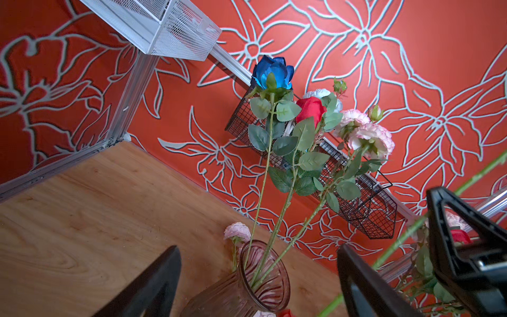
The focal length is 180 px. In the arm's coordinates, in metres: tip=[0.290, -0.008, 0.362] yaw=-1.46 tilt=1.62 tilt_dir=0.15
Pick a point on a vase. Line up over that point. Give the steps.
Vase: pixel (229, 298)
Spot straight below the gripper: below the image
Error right in the image ≈ 0.099 m
Error up in the image ≈ 0.105 m
Image right, in the arm's axes = (cos(yaw), sin(yaw)) = (cos(-1.46), sin(-1.46)) = (0.111, -0.994)
Image up, in the arm's axes = (-sin(yaw), cos(yaw)) = (0.994, 0.111)
Move = error right · image right + error up · image up = 0.099 · (0.111, -0.994) + 0.105 · (0.994, 0.111) = (0.115, -0.087) m
New position = tip + move = (0.290, -0.008) + (0.115, -0.087) = (0.405, -0.095) m
Distance to move = √(0.115² + (-0.087)²) = 0.144 m
Lined up already (within 0.02 m)? 0.144 ≥ 0.02, so no
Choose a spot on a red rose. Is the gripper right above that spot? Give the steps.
Red rose: pixel (312, 108)
Spot straight below the gripper: below the image
Error right in the image ≈ 0.060 m
Error up in the image ≈ 0.238 m
Image right, in the arm's axes = (cos(yaw), sin(yaw)) = (cos(-1.46), sin(-1.46)) = (0.111, -0.994)
Image up, in the arm's axes = (-sin(yaw), cos(yaw)) = (0.994, 0.111)
Move = error right · image right + error up · image up = 0.060 · (0.111, -0.994) + 0.238 · (0.994, 0.111) = (0.243, -0.033) m
New position = tip + move = (0.290, -0.008) + (0.243, -0.033) = (0.533, -0.041) m
Distance to move = √(0.243² + (-0.033)²) = 0.245 m
Lined up (within 0.02 m)? 0.245 ≥ 0.02, so no
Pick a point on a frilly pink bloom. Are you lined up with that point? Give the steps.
Frilly pink bloom: pixel (238, 230)
Spot straight below the gripper: below the image
Error right in the image ≈ 0.145 m
Error up in the image ≈ 0.321 m
Image right, in the arm's axes = (cos(yaw), sin(yaw)) = (cos(-1.46), sin(-1.46)) = (0.111, -0.994)
Image up, in the arm's axes = (-sin(yaw), cos(yaw)) = (0.994, 0.111)
Move = error right · image right + error up · image up = 0.145 · (0.111, -0.994) + 0.321 · (0.994, 0.111) = (0.335, -0.108) m
New position = tip + move = (0.290, -0.008) + (0.335, -0.108) = (0.625, -0.116) m
Distance to move = √(0.335² + (-0.108)²) = 0.352 m
Lined up (within 0.02 m)? 0.352 ≥ 0.02, so no
